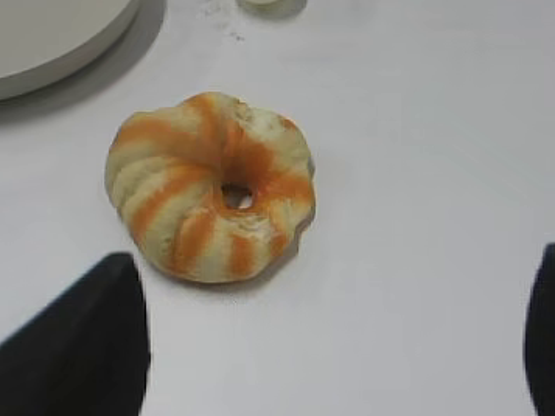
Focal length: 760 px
> The surface at 265,106 or the surface at 319,401: which one is farther away from the camera?
It's the surface at 265,106.
> Report the depth value at the surface at 132,100.
It's about 462 mm away.
> Say whether the surface at 232,256 is located less than 300 mm from the camera that shot this. (Y/N)
N.
> Work out how far the surface at 389,183 is from the camera's viewpoint.
Maybe 409 mm.
> Which would the camera see as farther away: the surface at 451,31 or the surface at 126,337?
The surface at 451,31 is deeper.
